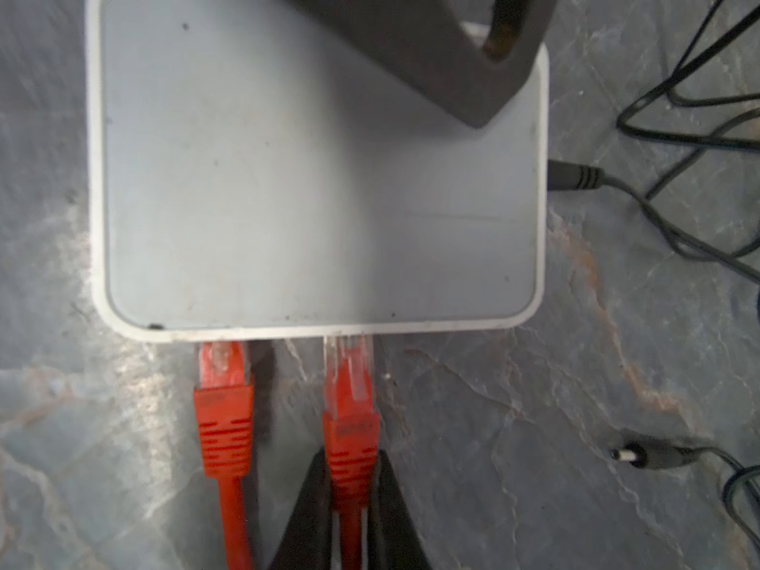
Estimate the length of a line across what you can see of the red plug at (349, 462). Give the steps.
Physical size ≈ 1.2 cm
Edge pixels: (328, 462), (375, 462)
Size in the image = 375 - 328 = 47 px
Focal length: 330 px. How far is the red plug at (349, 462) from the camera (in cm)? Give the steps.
Distance = focal length * physical size / size in the image = 330 * 1.2 / 47 = 8.4 cm
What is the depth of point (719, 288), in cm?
13.2
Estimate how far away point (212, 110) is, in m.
0.070
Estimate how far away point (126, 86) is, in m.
0.067
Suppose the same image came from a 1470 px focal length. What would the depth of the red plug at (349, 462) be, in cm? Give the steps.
Distance = focal length * physical size / size in the image = 1470 * 1.2 / 47 = 37.5 cm
